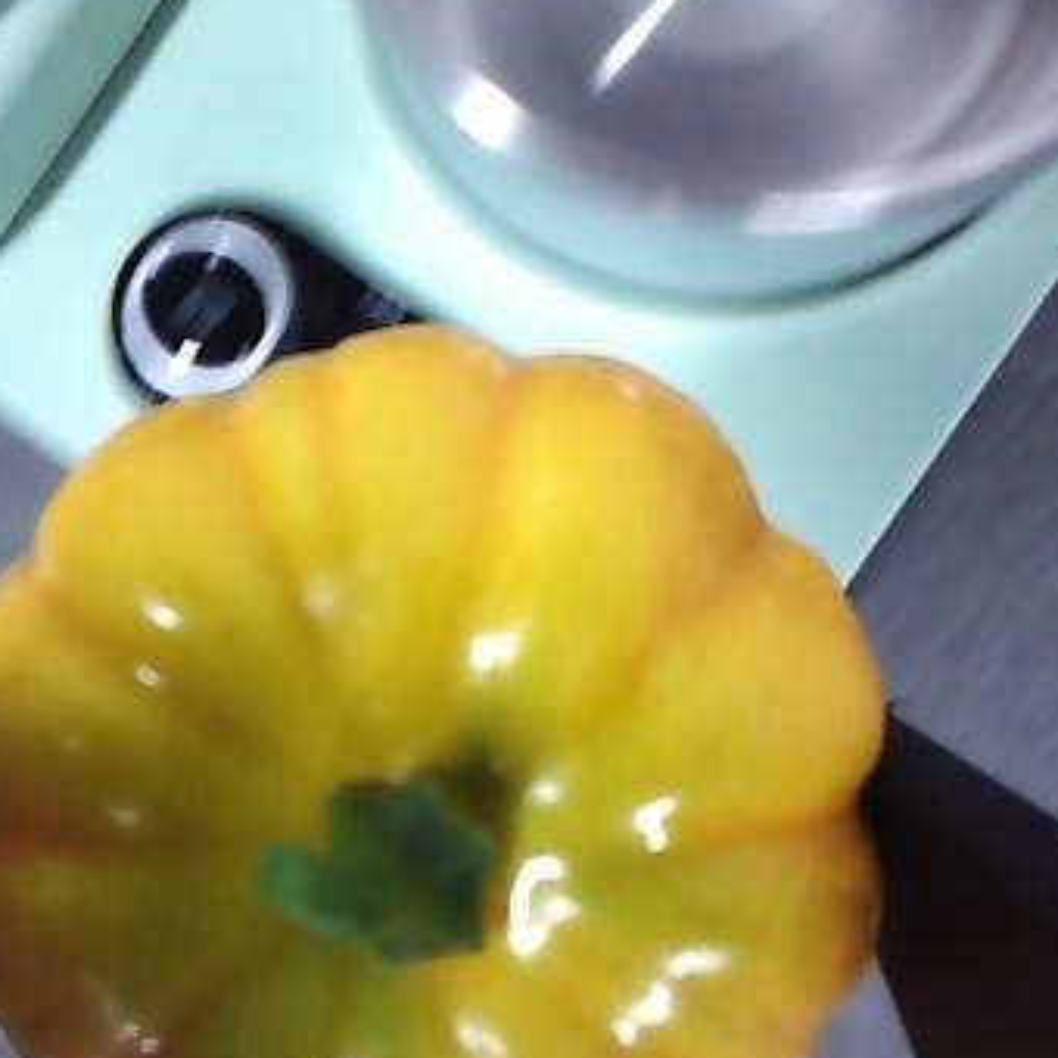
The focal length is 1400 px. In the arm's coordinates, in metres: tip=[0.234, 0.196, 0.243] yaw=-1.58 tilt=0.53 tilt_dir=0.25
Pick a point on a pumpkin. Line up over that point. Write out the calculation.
Pumpkin: at (415, 760)
Spot straight below the gripper: (418, 765)
Error right in the picture ≈ 0.002 m
Error up in the picture ≈ 0.002 m
Picture right, in the arm's axes = (cos(yaw), sin(yaw)) = (cos(-1.58), sin(-1.58)) = (-0.009, -1.000)
Picture up, in the arm's axes = (-sin(yaw), cos(yaw)) = (1.000, -0.009)
Move = error right × picture right + error up × picture up = 0.002 × (-0.009, -1.000) + 0.002 × (1.000, -0.009) = (0.002, -0.002) m
New position = tip + move = (0.234, 0.196) + (0.002, -0.002) = (0.236, 0.194) m
Distance to move = √(0.002² + (-0.002)²) = 0.003 m
Lined up already (within 0.02 m)? 0.003 < 0.02, so yes
